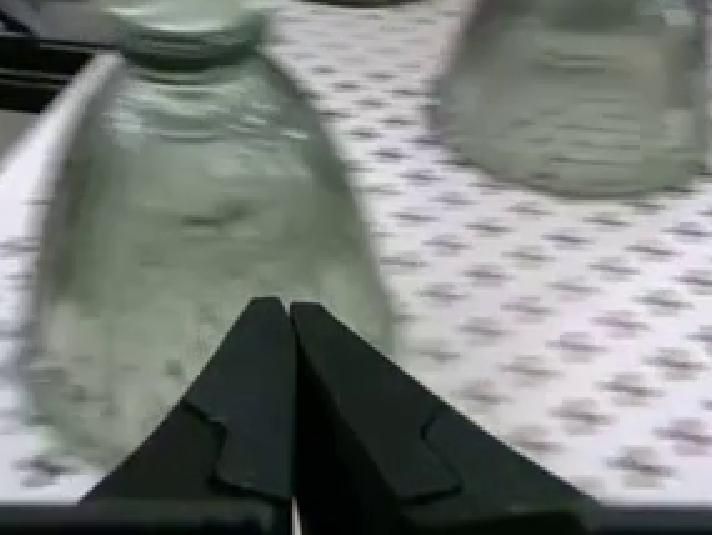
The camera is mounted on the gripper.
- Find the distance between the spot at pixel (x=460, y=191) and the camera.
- about 18.6 centimetres
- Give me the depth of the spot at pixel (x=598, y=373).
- about 14.7 centimetres
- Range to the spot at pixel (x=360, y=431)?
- about 7.3 centimetres
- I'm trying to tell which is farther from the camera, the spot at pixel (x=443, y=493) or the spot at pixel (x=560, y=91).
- the spot at pixel (x=560, y=91)
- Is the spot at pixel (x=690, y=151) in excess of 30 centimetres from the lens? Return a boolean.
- false
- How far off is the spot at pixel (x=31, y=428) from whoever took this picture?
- about 12.7 centimetres
